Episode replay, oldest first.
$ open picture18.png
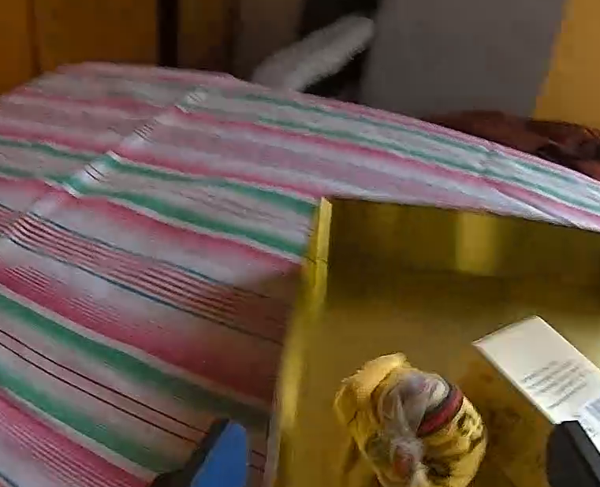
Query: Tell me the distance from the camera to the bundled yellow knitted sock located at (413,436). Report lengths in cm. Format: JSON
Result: {"answer_cm": 17.2}
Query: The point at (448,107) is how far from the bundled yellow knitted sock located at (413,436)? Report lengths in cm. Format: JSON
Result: {"answer_cm": 91.9}
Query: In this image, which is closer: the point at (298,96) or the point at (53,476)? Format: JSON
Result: {"answer": "point at (53,476)"}
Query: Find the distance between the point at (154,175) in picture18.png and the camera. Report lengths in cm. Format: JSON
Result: {"answer_cm": 41.0}
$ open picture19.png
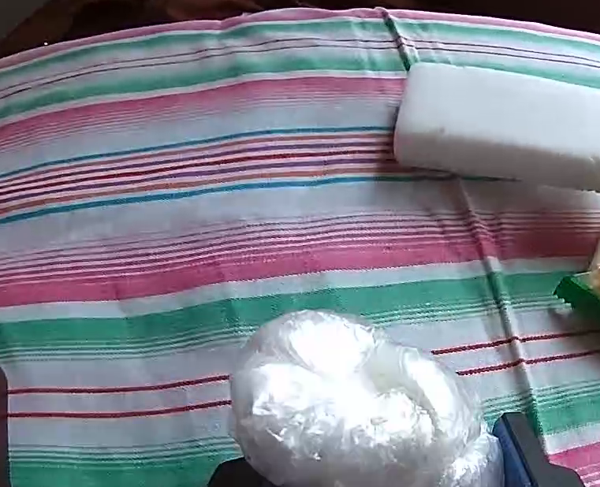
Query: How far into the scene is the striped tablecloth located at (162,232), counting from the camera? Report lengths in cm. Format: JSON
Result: {"answer_cm": 16.6}
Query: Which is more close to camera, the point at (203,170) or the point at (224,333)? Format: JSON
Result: {"answer": "point at (224,333)"}
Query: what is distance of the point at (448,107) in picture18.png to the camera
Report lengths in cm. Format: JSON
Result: {"answer_cm": 97.0}
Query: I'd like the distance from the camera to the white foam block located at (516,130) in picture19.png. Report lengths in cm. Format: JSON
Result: {"answer_cm": 16.1}
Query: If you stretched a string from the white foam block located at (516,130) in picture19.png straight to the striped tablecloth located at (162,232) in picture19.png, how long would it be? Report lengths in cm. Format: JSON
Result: {"answer_cm": 13.2}
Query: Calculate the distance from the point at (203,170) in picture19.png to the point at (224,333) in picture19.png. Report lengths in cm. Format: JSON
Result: {"answer_cm": 7.1}
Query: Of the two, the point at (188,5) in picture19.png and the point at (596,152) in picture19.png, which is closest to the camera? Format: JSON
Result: {"answer": "point at (596,152) in picture19.png"}
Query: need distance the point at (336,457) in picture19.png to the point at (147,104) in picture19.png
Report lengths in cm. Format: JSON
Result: {"answer_cm": 18.8}
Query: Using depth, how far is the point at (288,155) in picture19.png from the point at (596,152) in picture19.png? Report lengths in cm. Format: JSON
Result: {"answer_cm": 11.8}
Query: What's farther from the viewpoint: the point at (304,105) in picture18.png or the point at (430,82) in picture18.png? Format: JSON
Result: {"answer": "point at (430,82) in picture18.png"}
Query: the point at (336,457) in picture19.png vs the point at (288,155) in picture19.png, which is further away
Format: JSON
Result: {"answer": "point at (288,155) in picture19.png"}
